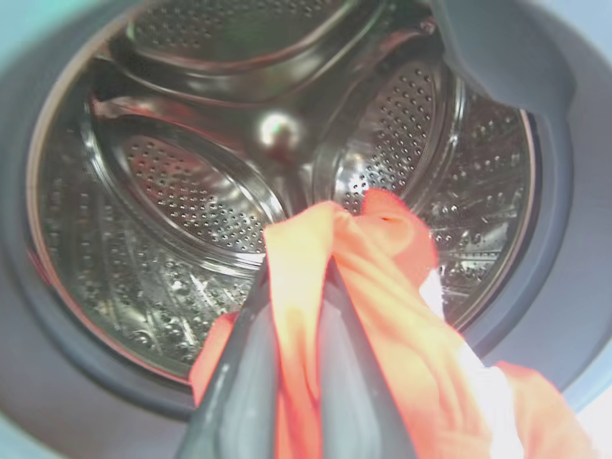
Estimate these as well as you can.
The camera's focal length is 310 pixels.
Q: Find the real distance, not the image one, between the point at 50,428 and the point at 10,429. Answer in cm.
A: 1.8 centimetres
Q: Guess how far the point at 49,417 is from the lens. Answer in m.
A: 0.160 metres
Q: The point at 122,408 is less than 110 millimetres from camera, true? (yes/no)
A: no
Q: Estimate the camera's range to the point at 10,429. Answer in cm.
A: 15.0 centimetres
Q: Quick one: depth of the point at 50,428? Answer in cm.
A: 15.9 centimetres
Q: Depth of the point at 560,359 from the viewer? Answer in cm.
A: 18.1 centimetres
